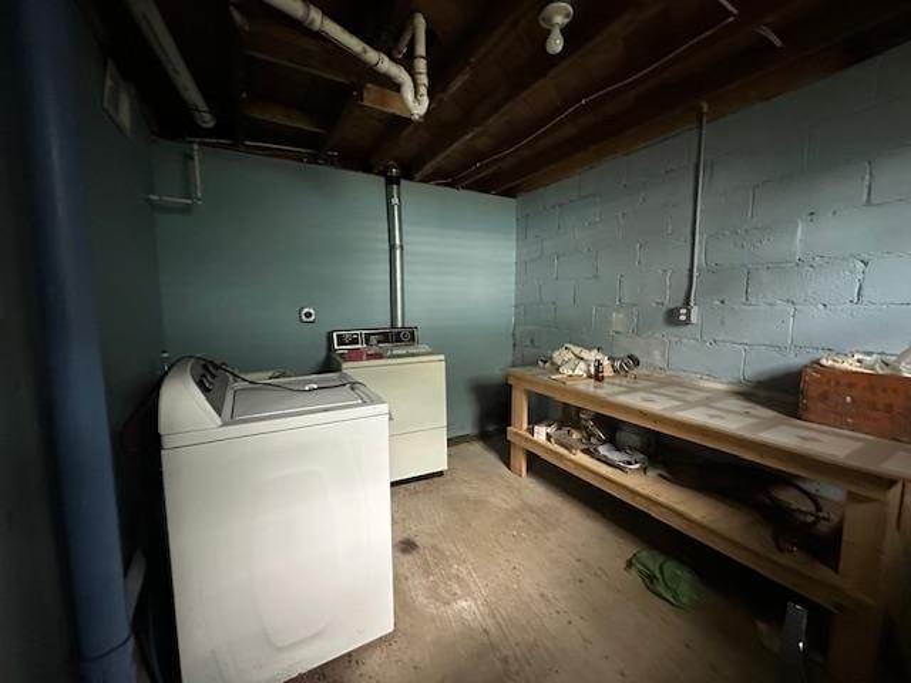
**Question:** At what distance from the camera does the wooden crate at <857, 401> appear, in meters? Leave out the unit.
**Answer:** 1.103

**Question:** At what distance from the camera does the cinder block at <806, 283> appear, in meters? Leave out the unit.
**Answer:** 1.358

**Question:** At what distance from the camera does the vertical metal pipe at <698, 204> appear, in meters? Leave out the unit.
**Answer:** 1.611

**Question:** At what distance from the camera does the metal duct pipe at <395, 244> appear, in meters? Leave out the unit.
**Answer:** 2.189

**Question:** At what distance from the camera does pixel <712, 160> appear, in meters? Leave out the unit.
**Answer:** 1.569

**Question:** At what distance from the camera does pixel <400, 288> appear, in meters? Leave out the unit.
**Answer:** 2.214

